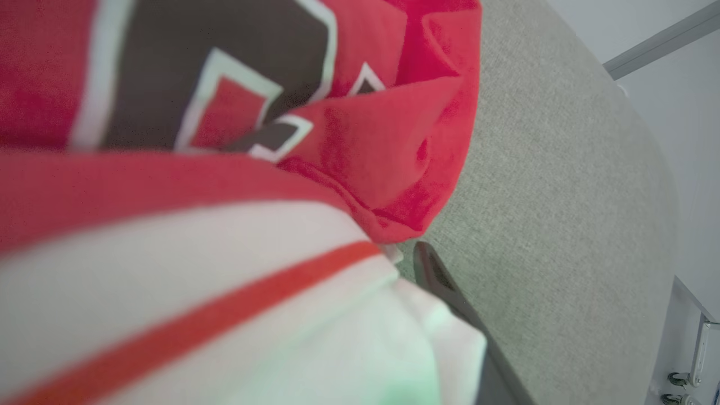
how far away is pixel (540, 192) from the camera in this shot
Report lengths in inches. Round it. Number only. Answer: 6
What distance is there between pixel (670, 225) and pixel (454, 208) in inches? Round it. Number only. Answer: 10
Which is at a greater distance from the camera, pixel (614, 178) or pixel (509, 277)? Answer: pixel (614, 178)
